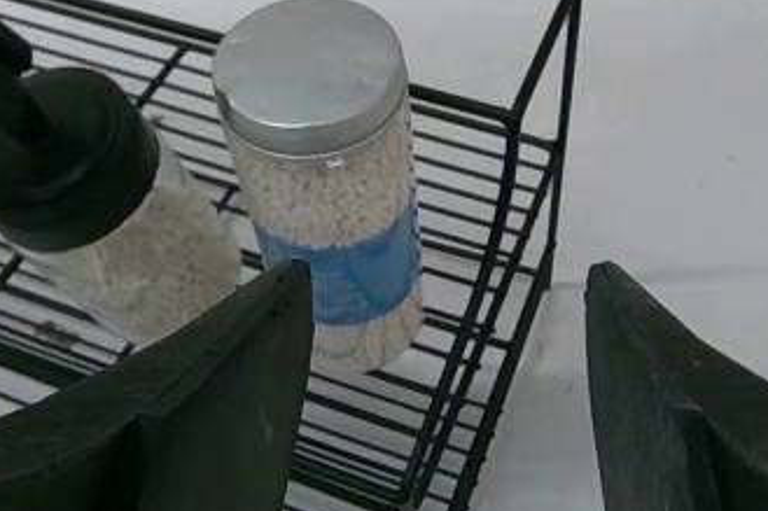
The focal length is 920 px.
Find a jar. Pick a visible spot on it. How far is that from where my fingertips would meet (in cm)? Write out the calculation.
Where the fingertips would meet: pixel (444, 281), depth ≈ 14.9 cm
Jar: pixel (311, 75), depth ≈ 26.8 cm
Ahead = object depth - fingertip depth = 26.8 - 14.9 = 11.9 cm
Right of the fingertips ≈ -4.3 cm
Down from the fingertips ≈ -4.5 cm
Distance = sqrt(ahead^2 + right^2 + down^2) = sqrt(11.9^2 + (-4.3)^2 + (-4.5)^2) = 13.4 cm
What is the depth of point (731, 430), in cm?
8.0
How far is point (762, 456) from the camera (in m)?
0.072
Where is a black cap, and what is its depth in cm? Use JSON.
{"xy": [57, 192], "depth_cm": 29.2}
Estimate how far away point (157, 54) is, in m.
0.678
